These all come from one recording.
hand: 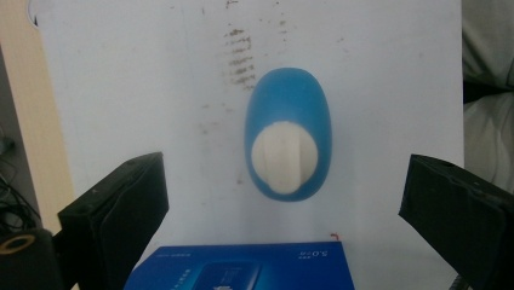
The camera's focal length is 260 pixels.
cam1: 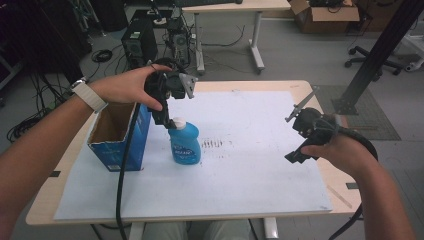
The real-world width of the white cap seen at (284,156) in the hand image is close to 3 cm.
